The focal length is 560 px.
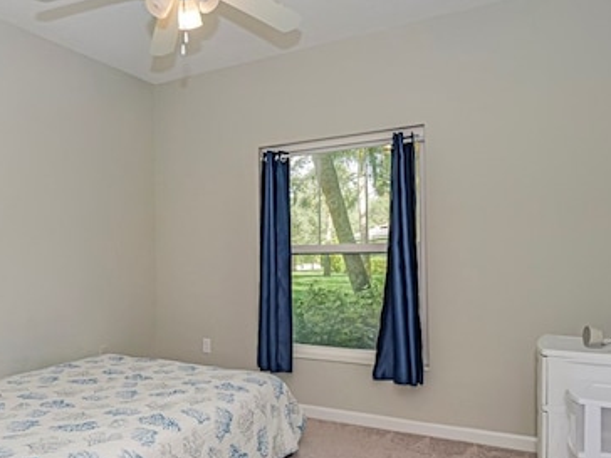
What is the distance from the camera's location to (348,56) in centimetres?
392

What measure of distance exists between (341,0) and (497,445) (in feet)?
9.06

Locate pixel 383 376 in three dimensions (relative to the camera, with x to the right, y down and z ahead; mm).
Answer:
(479, 947, 3625)

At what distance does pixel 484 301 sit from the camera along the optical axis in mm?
3535

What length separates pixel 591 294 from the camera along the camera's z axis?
3305 millimetres

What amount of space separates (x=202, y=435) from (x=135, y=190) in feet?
8.33

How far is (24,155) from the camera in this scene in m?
3.36

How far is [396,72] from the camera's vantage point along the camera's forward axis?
3786 mm

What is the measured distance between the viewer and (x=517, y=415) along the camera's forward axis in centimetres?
342

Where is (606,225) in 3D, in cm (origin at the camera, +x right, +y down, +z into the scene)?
(158, -1, 328)

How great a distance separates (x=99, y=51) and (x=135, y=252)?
153 cm

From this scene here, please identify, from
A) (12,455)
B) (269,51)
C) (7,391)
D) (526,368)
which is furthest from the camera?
(269,51)

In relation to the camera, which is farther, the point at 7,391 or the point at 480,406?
the point at 480,406

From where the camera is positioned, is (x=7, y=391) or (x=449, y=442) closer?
(x=7, y=391)

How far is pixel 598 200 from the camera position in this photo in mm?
3301

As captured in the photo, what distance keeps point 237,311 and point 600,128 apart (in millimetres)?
2556

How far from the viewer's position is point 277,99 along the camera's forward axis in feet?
13.6

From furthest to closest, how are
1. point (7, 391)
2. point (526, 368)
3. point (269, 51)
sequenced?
point (269, 51), point (526, 368), point (7, 391)

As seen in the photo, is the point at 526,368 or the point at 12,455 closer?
the point at 12,455

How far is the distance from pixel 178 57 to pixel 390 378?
2.74 m

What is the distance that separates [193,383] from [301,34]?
2380 mm

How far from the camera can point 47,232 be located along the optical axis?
3.51 meters

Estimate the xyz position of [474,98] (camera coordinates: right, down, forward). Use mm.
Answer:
(987, -781, 3598)
